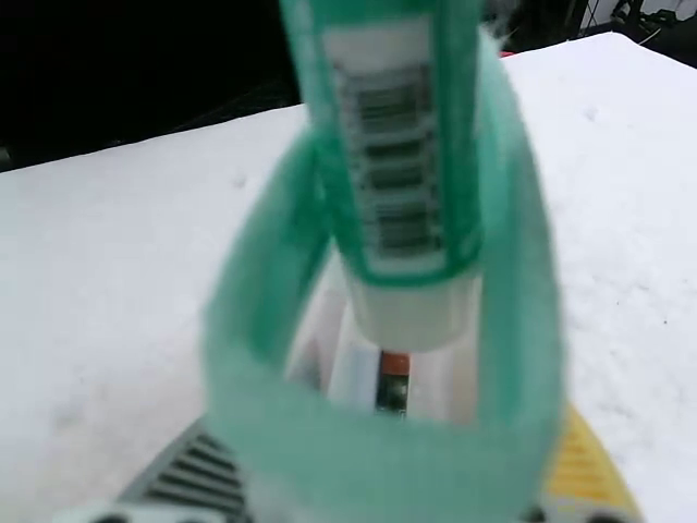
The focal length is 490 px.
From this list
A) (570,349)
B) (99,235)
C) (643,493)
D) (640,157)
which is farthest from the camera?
(640,157)

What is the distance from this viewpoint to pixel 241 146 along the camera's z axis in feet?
1.500

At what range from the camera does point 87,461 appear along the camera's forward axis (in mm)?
251

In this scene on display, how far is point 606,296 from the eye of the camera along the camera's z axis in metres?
0.333

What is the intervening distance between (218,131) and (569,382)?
369mm

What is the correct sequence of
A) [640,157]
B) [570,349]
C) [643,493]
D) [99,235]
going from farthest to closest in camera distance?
[640,157]
[99,235]
[570,349]
[643,493]

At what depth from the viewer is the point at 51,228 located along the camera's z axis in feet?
1.239

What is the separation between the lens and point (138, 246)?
365 millimetres

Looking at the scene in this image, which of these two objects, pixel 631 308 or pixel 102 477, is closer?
pixel 102 477

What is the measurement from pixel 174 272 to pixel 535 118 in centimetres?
38.6

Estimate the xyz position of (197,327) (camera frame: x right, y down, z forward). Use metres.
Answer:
(-0.097, 0.042, 0.313)

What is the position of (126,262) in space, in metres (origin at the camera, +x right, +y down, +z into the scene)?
(-0.160, 0.001, 0.354)

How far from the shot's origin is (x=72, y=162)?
1.414 feet

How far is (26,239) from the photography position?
1.210 ft

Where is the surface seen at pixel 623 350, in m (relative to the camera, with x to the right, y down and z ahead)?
(0.167, 0.054, 0.301)

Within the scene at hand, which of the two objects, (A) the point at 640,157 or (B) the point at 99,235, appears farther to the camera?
(A) the point at 640,157

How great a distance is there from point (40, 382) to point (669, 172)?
1.678 ft

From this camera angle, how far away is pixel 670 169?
1.455ft

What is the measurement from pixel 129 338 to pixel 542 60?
56.6 cm

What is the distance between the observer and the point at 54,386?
0.926 ft

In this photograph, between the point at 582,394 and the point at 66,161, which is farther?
the point at 66,161

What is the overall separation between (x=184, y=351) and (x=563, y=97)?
47.7 centimetres

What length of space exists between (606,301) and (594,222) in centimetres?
8.5
